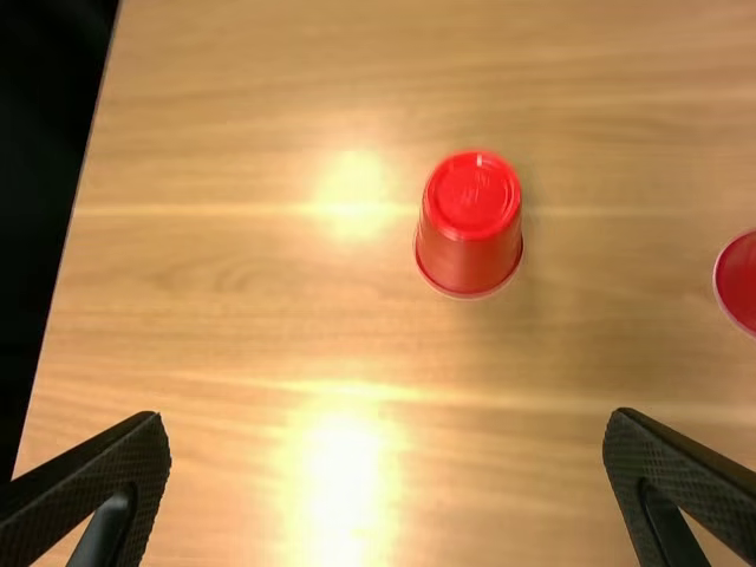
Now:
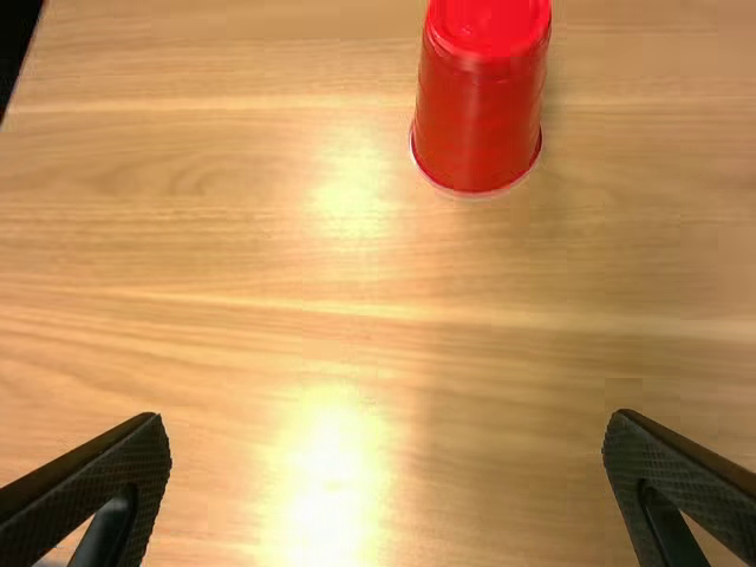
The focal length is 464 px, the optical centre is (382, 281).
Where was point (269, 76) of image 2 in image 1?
[294, 184]
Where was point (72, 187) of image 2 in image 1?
[133, 283]
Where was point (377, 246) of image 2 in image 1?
[389, 339]
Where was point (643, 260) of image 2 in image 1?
[604, 353]
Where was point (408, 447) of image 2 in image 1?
[415, 503]
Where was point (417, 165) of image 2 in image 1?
[420, 270]
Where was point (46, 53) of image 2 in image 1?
[101, 160]
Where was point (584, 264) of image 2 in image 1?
[556, 355]
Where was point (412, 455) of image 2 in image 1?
[419, 510]
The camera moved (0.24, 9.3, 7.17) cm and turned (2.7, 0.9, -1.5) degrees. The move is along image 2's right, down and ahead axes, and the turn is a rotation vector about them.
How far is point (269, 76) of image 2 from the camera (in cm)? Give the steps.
Match in image 1: (294, 184)
Lens distortion: small
With the camera's turn undone = (294, 184) rotated by (-2.7, -0.9, 1.5) degrees = (290, 204)
Disparity in y = 204 - 76 = 128 px
Pixels from centre = 204 - 281 = -77 px
Depth = (focal length * move down - pixels from centre * move ahead) / disparity = (464 * 9.3 - (-77) * 7.17) / 128 = (4315.2 - (-552.09)) / 128 = 4867.29 / 128 = 38.0 cm
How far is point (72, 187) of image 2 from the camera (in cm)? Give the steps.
Match in image 1: (133, 283)
Lens distortion: small
With the camera's turn undone = (133, 283) rotated by (-2.7, -0.9, 1.5) degrees = (123, 298)
Disparity in y = 298 - 187 = 111 px
Pixels from centre = 298 - 281 = 17 px
Depth = (focal length * move down - pixels from centre * move ahead) / disparity = (464 * 9.3 - 17 * 7.17) / 111 = (4315.2 - 121.89) / 111 = 4193.31 / 111 = 37.8 cm
